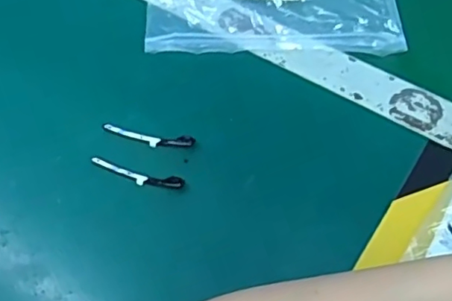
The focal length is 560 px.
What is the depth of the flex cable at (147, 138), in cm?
43.8
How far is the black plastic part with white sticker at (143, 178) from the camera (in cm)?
42.3
